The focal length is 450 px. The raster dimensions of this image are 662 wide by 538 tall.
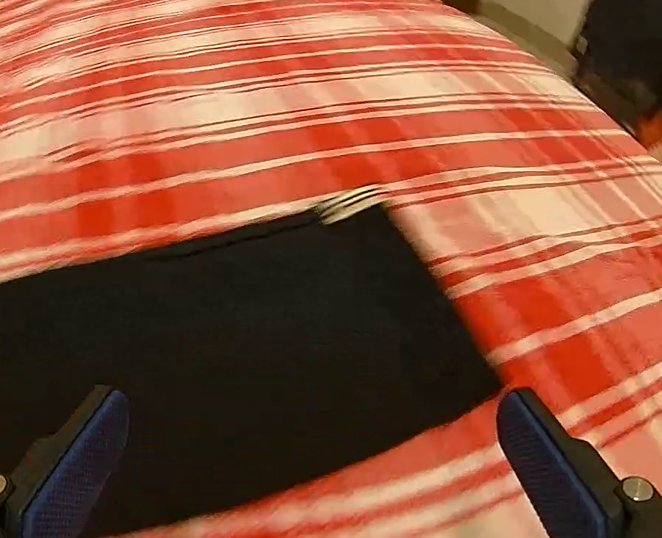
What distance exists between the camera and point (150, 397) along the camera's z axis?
18.2 cm

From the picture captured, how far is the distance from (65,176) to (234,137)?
129 mm

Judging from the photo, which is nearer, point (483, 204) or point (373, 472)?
point (373, 472)

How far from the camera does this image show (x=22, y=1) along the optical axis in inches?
26.84

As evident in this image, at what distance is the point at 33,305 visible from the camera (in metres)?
0.209

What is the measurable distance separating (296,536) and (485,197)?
216mm

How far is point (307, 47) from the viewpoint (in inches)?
16.30

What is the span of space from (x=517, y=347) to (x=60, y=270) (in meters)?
0.247

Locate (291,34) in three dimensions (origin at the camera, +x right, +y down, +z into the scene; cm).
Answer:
(-4.1, -25.3, 43.9)

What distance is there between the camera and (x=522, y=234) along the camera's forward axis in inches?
9.76

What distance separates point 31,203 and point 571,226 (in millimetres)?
360

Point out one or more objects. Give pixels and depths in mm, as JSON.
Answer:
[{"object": "black bag", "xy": [652, 12], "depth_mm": 1108}, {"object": "pants", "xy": [197, 343], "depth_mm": 201}]

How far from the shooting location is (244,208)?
259 mm

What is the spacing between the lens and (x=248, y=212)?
0.257 meters

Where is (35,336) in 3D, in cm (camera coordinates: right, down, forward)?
(-15.2, 3.6, 19.6)

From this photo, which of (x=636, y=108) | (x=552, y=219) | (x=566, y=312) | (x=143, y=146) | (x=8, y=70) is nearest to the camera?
(x=566, y=312)

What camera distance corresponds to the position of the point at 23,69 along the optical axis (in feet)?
1.335

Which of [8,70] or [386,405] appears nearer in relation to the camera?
[386,405]
